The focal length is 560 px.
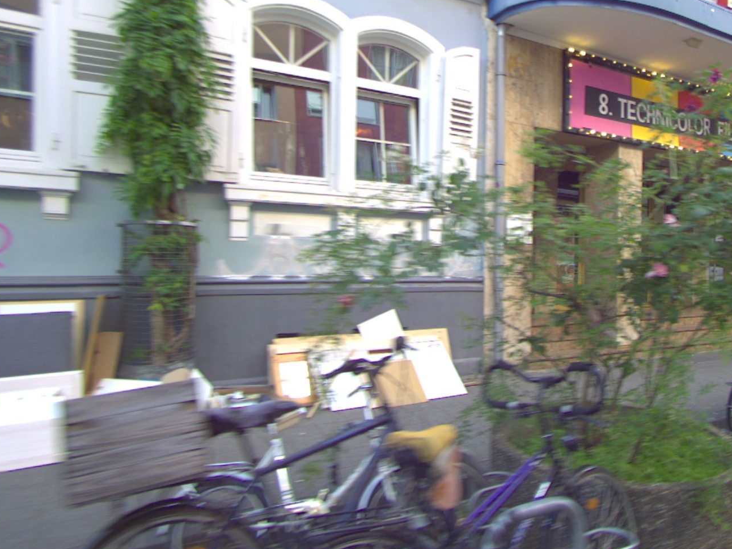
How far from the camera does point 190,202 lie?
5266 mm

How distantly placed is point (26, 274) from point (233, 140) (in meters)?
1.94

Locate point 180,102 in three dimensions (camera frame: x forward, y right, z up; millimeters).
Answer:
(4764, -1495, 1354)

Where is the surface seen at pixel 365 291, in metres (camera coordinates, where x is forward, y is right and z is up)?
(2.42, 0.00, -0.07)

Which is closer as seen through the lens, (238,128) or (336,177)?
(238,128)

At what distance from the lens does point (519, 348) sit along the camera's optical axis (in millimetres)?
6821

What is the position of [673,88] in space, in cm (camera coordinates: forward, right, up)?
(240, 142, 83)

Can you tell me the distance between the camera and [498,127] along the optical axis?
6.41m

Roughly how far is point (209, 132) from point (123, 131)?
0.68 meters

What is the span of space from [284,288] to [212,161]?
4.27 ft

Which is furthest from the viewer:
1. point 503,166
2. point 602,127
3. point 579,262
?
point 602,127

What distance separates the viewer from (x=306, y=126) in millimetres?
11677

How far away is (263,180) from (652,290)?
13.3ft

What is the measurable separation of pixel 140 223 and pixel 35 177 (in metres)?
0.80

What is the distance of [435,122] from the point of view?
6.27 m

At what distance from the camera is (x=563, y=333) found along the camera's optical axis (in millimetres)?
3069

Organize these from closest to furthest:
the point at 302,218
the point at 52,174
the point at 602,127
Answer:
the point at 52,174, the point at 302,218, the point at 602,127

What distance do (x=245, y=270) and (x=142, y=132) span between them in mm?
1455

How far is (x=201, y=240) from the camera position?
5.28m

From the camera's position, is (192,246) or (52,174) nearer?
(52,174)

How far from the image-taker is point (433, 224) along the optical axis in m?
2.52

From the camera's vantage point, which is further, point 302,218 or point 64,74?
point 302,218

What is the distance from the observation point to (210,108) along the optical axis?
16.7 feet
